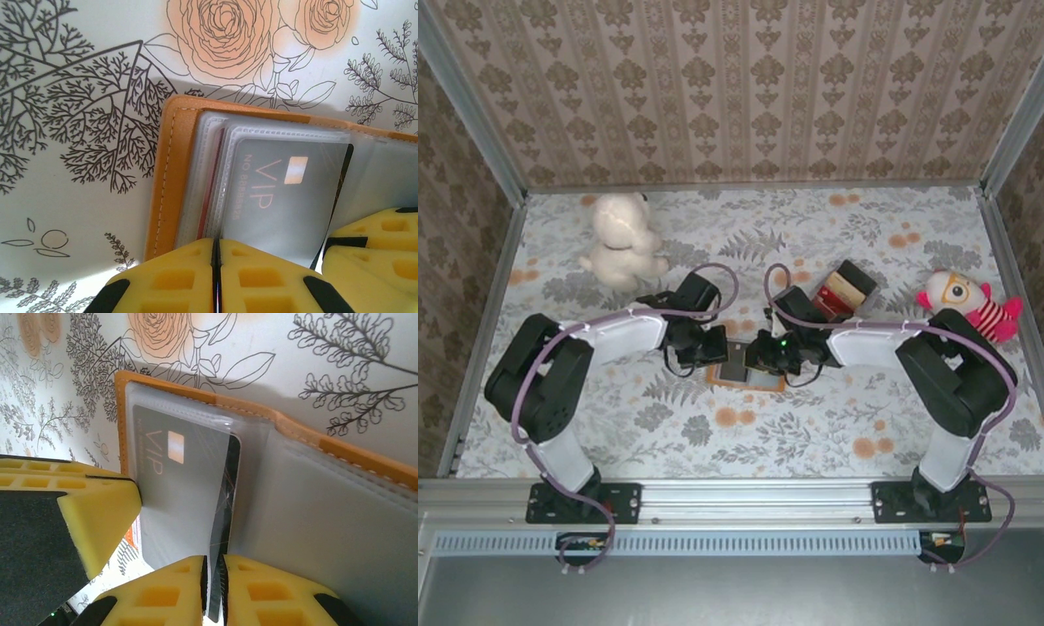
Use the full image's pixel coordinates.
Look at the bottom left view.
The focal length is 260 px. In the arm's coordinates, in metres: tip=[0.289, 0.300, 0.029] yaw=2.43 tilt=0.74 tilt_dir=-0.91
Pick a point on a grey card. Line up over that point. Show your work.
Grey card: at (176, 489)
Going straight down, the gripper lands at: (222, 560)
Gap right in the image ≈ -0.024 m
Gap up in the image ≈ 0.023 m
Image right, in the arm's axes = (cos(yaw), sin(yaw)) = (cos(2.43), sin(2.43)) = (-0.757, 0.653)
Image up, in the arm's axes = (-sin(yaw), cos(yaw)) = (-0.653, -0.757)
Move = gap right · image right + gap up · image up = -0.024 · (-0.757, 0.653) + 0.023 · (-0.653, -0.757) = (0.003, -0.033) m
Goal = tip + move = (0.289, 0.300) + (0.003, -0.033) = (0.292, 0.267) m
Length of the move = √(0.003² + (-0.033)²) = 0.033 m
Lined up already (within 0.02 m)? 0.033 ≥ 0.02, so no
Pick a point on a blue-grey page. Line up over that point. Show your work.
Blue-grey page: at (326, 527)
Going straight down, the gripper lands at: (222, 560)
Gap right in the image ≈ 0.035 m
Gap up in the image ≈ 0.026 m
Image right, in the arm's axes = (cos(yaw), sin(yaw)) = (cos(2.43), sin(2.43)) = (-0.757, 0.653)
Image up, in the arm's axes = (-sin(yaw), cos(yaw)) = (-0.653, -0.757)
Move = gap right · image right + gap up · image up = 0.035 · (-0.757, 0.653) + 0.026 · (-0.653, -0.757) = (-0.043, 0.003) m
Goal = tip + move = (0.289, 0.300) + (-0.043, 0.003) = (0.246, 0.303) m
Length of the move = √((-0.043)² + 0.003²) = 0.043 m
Lined up already (within 0.02 m)? 0.043 ≥ 0.02, so no
